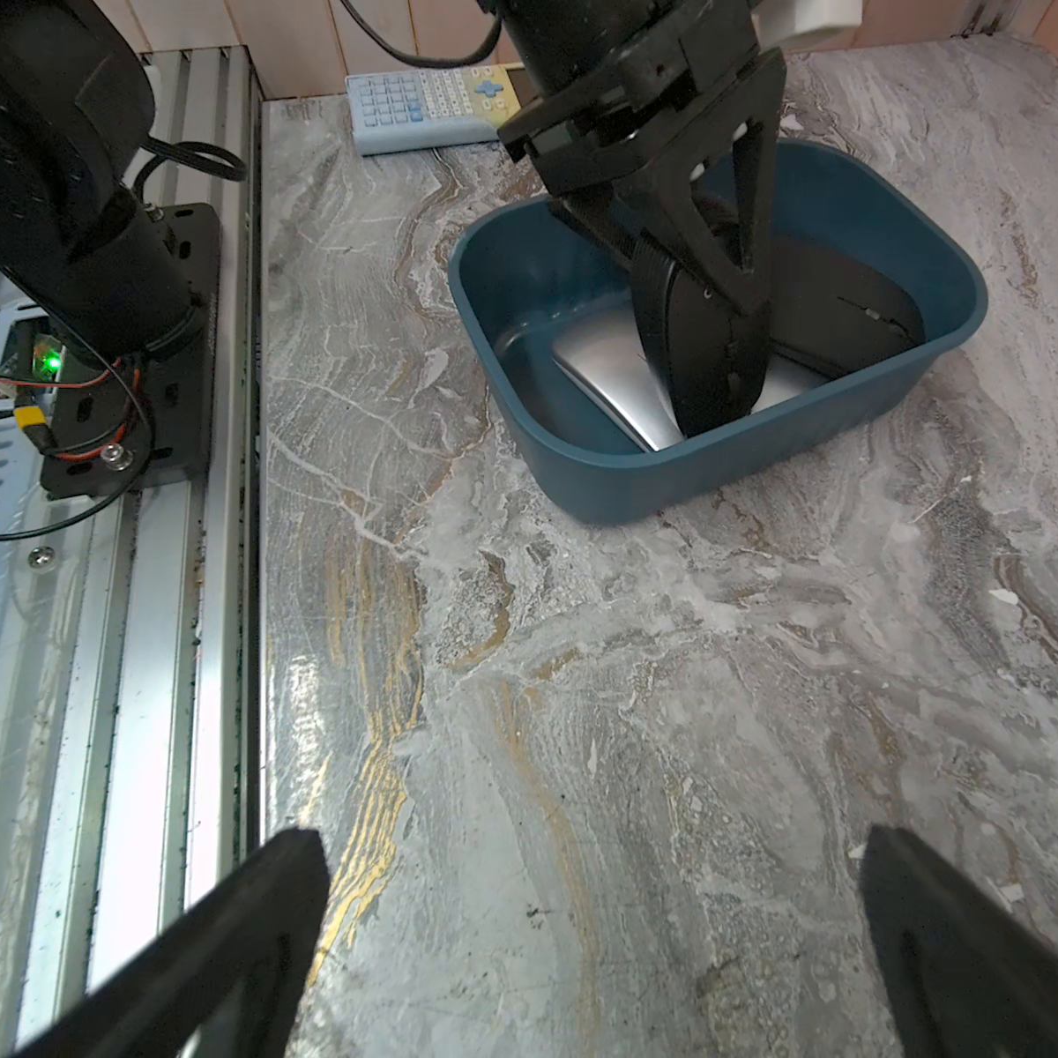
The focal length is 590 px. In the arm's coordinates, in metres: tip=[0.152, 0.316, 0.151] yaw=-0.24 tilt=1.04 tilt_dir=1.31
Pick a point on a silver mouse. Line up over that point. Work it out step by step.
Silver mouse: pixel (611, 384)
Spot straight below the gripper: (582, 898)
Gap right in the image ≈ 0.008 m
Gap up in the image ≈ 0.207 m
Image right, in the arm's axes = (cos(yaw), sin(yaw)) = (cos(-0.24), sin(-0.24)) = (0.971, -0.238)
Image up, in the arm's axes = (-sin(yaw), cos(yaw)) = (0.238, 0.971)
Move = gap right × image right + gap up × image up = 0.008 × (0.971, -0.238) + 0.207 × (0.238, 0.971) = (0.057, 0.199) m
Goal = tip + move = (0.152, 0.316) + (0.057, 0.199) = (0.209, 0.515) m
Distance to move = √(0.057² + 0.199²) = 0.207 m
Lined up before the move (within 0.02 m)? 0.207 ≥ 0.02, so no
